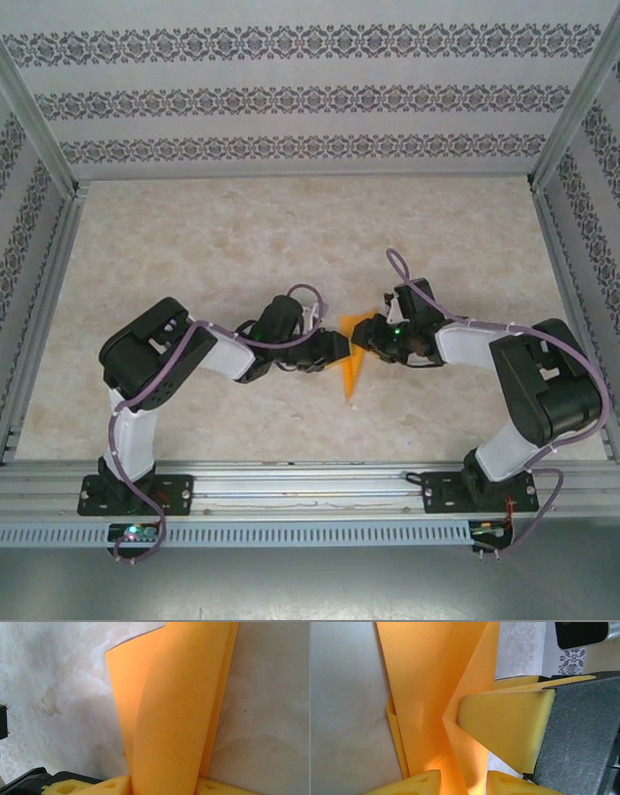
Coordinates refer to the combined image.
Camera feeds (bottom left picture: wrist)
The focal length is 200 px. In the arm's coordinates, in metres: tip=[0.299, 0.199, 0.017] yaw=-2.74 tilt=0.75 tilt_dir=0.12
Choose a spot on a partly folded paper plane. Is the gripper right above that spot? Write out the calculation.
Partly folded paper plane: at (173, 713)
Going straight down, the gripper lands at: (163, 785)
Error right in the picture ≈ 0.012 m
Error up in the picture ≈ 0.039 m
Picture right, in the arm's axes = (cos(yaw), sin(yaw)) = (cos(-2.74), sin(-2.74)) = (-0.920, -0.391)
Picture up, in the arm's axes = (-sin(yaw), cos(yaw)) = (0.391, -0.920)
Move = error right * picture right + error up * picture up = 0.012 * (-0.920, -0.391) + 0.039 * (0.391, -0.920) = (0.004, -0.041) m
New position = tip + move = (0.299, 0.199) + (0.004, -0.041) = (0.303, 0.158) m
Distance to move = sqrt(0.004^2 + (-0.041)^2) = 0.041 m
Lined up (within 0.02 m)? 0.041 >= 0.02, so no
